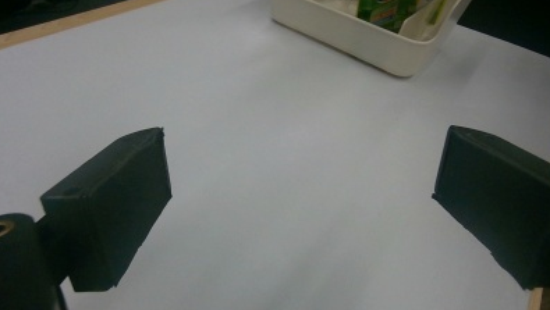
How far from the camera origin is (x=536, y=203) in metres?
0.063

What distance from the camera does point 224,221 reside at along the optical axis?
21.1cm

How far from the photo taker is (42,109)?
0.270m

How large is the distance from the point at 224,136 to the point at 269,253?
113 mm

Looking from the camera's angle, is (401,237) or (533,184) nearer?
(533,184)

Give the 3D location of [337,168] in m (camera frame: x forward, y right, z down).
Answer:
(0.252, 0.053, 0.012)

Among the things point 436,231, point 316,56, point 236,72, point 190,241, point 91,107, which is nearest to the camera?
point 190,241

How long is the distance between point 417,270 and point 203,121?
20.8 cm

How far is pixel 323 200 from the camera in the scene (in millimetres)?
230

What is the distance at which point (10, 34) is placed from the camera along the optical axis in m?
0.362

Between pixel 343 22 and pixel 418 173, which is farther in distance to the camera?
pixel 343 22

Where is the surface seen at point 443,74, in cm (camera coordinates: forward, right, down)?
(36.9, 21.0, -10.1)

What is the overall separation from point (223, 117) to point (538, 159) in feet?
0.798

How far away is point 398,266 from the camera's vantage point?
199mm

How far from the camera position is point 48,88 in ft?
0.951

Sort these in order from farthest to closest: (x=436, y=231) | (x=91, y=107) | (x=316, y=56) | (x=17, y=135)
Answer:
1. (x=316, y=56)
2. (x=91, y=107)
3. (x=17, y=135)
4. (x=436, y=231)

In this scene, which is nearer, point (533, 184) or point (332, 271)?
point (533, 184)

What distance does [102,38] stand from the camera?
35.6cm

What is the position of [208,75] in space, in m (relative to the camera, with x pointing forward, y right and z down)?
(0.325, -0.071, -0.085)

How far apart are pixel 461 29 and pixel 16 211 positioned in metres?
0.578

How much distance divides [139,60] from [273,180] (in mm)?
213

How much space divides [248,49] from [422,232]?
27.7cm

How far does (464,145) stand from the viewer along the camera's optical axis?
3.13 inches
